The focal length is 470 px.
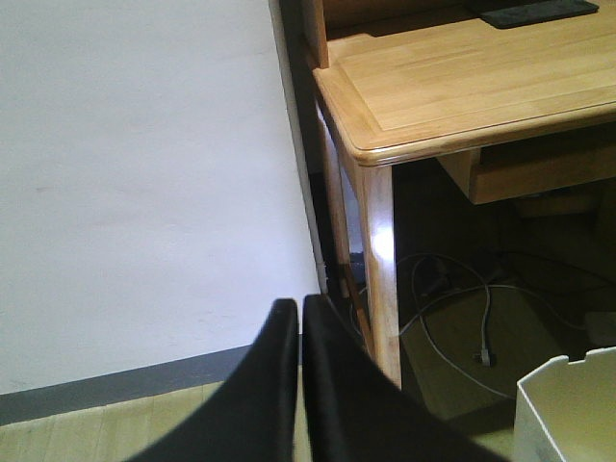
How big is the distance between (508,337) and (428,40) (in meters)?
0.784

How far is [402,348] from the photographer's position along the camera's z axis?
4.030 feet

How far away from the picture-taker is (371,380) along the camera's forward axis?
3.15 inches

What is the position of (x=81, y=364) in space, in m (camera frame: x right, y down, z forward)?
(-0.498, 0.353, 1.101)

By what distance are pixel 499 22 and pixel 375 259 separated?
48.0 cm

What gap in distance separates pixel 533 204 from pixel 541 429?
3.671 feet

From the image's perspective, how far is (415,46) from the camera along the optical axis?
2.650 ft

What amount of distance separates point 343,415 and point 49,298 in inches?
41.76

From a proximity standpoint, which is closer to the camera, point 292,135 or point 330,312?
point 330,312

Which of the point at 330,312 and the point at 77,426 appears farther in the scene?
the point at 77,426

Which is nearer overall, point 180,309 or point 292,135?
point 292,135

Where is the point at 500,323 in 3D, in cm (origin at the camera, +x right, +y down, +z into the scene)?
(52.4, 29.4, 124.4)

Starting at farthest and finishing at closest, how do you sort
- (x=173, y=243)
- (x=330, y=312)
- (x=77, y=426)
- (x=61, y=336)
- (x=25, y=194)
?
(x=77, y=426), (x=61, y=336), (x=173, y=243), (x=25, y=194), (x=330, y=312)

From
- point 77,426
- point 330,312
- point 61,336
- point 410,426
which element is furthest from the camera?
point 77,426

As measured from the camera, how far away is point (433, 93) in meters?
0.647

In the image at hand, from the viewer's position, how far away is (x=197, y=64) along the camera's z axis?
2.493 feet

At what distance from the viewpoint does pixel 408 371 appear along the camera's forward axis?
1168 mm

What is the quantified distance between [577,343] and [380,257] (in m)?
0.784

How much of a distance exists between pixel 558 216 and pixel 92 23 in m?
1.435

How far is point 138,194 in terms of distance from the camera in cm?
87.7

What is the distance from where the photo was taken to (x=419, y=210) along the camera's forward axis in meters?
1.658

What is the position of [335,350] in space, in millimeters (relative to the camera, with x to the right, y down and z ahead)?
(7, 26, 90)

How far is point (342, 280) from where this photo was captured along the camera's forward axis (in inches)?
52.43
